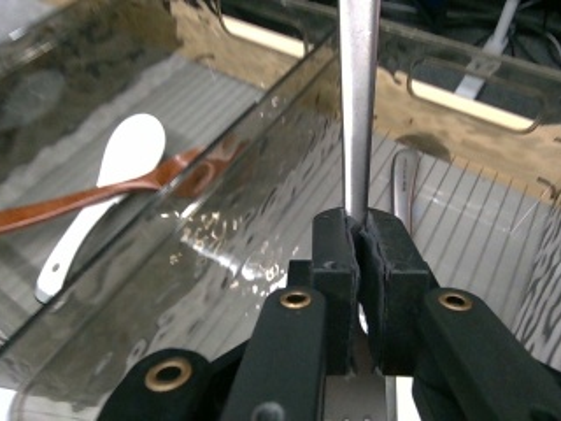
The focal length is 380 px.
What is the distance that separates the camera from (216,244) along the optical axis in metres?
0.21

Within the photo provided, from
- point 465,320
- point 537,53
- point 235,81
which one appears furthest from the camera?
point 537,53

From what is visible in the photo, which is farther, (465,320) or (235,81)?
(235,81)

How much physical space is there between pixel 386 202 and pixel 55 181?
0.771 ft

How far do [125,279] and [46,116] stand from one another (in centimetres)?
17.9

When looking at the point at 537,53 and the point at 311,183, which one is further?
the point at 537,53

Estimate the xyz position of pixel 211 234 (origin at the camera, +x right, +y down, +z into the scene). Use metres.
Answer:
(-0.036, 0.012, 0.204)

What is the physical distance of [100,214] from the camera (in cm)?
24.8

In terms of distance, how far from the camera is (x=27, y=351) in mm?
149

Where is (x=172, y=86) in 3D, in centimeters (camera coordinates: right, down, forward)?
(-9.1, -10.6, 33.5)

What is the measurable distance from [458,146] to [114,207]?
0.770 ft

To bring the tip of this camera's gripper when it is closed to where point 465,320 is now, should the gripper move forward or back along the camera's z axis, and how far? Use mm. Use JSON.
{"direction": "back", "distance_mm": 50}

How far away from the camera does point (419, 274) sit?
0.07 meters

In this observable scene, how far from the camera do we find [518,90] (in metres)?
0.21

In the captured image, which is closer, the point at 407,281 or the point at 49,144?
the point at 407,281

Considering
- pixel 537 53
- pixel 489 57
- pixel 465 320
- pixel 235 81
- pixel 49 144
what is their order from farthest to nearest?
1. pixel 537 53
2. pixel 235 81
3. pixel 49 144
4. pixel 489 57
5. pixel 465 320

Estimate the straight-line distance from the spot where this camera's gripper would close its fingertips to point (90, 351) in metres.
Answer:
0.12

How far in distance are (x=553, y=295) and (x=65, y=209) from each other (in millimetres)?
270

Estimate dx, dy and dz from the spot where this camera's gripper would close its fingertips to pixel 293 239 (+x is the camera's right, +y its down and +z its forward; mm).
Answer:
(-11, 11, 125)

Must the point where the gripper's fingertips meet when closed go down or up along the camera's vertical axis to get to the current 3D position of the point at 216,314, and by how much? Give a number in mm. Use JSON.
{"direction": "down", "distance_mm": 52}

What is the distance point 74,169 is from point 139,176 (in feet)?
0.21

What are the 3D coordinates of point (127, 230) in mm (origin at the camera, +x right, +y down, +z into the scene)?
(-63, 8, 164)

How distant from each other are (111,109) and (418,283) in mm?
311

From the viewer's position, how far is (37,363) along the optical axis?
15.5 cm

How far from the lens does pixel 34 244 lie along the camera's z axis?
25.9 cm

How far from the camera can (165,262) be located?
186mm

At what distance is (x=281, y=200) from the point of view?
0.808ft
